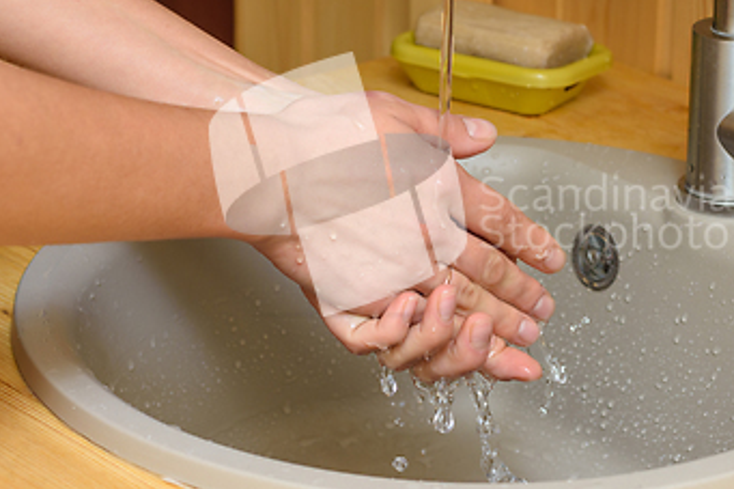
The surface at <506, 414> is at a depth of 992 mm.
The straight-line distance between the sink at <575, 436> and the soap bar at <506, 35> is 228 mm.
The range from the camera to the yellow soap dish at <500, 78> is 1027 mm.
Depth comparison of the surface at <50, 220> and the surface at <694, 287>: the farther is the surface at <694, 287>.
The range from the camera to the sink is 965 mm.
